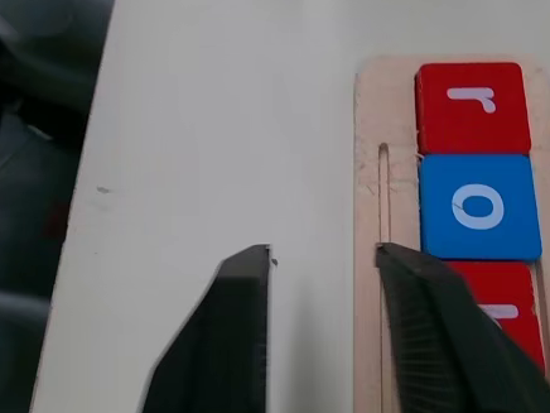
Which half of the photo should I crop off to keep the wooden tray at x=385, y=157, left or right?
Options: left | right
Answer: left
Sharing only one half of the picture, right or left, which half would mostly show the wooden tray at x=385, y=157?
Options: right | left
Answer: right
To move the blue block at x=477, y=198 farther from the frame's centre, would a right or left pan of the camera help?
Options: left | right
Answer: left
